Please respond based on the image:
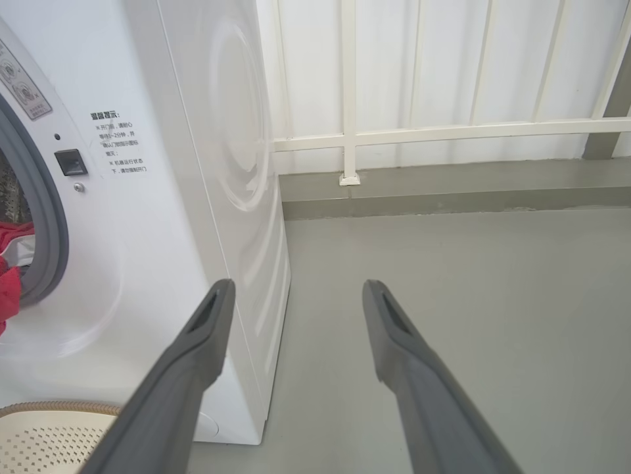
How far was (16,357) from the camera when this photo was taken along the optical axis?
0.389 m

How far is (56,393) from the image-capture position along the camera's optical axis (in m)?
0.426

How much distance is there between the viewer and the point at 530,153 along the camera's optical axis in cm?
133.2

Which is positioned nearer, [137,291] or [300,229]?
[137,291]

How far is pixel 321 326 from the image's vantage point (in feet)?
2.381

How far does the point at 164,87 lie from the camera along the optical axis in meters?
0.246

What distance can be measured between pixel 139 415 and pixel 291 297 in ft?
2.535

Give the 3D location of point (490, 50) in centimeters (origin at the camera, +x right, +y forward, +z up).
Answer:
(52.7, 105.4, 56.4)

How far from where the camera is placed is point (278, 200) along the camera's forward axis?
0.741 metres

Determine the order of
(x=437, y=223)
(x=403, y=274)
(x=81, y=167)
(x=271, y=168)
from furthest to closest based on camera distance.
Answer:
(x=437, y=223)
(x=403, y=274)
(x=271, y=168)
(x=81, y=167)

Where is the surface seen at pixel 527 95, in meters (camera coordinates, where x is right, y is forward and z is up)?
(0.693, 1.140, 0.461)

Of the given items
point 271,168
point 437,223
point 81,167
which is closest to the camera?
point 81,167

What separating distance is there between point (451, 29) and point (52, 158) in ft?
3.883

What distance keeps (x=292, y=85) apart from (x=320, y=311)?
2.693 ft

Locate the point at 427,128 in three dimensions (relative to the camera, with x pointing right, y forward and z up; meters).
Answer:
(0.384, 1.184, 0.374)

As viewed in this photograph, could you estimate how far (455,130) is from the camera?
3.841 ft

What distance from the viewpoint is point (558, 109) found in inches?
46.48

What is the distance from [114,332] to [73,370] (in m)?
0.125

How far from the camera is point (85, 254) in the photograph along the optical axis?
31.7 cm

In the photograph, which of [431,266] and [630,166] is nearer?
[431,266]

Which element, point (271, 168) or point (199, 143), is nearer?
point (199, 143)

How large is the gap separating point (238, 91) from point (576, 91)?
1.235 meters

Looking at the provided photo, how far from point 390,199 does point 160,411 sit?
3.723 feet
